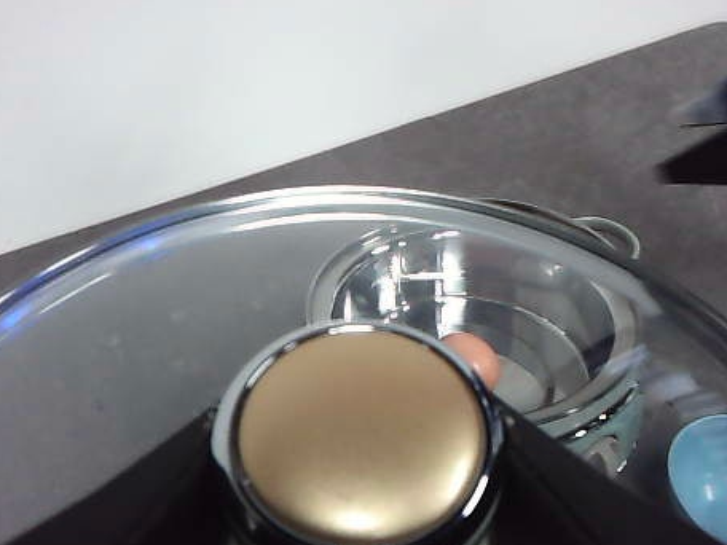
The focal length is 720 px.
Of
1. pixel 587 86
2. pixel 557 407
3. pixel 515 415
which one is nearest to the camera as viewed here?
pixel 515 415

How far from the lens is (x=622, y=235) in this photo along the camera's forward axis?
1.940 ft

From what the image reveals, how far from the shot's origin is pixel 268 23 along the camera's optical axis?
0.824m

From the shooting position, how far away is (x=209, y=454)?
0.107m

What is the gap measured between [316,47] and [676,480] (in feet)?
2.015

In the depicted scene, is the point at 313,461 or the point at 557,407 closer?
the point at 313,461

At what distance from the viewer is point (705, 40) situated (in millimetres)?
1097

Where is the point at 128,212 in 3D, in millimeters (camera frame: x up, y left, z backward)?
(73, 289, -888)

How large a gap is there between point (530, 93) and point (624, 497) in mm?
995

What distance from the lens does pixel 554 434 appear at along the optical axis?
434 millimetres

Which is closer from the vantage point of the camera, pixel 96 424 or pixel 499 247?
pixel 96 424

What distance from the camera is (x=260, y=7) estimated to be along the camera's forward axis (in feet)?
2.653

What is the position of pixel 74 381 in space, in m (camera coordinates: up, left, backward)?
(-0.025, 0.066, -0.164)

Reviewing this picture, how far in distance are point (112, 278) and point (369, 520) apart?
112 mm

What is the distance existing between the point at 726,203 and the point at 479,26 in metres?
0.380

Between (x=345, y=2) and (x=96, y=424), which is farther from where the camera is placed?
(x=345, y=2)

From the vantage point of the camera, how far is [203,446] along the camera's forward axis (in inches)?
4.29

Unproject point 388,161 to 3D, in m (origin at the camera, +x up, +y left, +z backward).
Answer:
(0.142, -0.032, -0.928)

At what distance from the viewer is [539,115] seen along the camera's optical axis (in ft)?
3.202

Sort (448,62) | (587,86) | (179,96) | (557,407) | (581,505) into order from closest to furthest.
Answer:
(581,505), (557,407), (179,96), (448,62), (587,86)

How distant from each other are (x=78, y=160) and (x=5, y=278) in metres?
0.159

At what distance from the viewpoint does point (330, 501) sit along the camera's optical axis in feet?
0.294
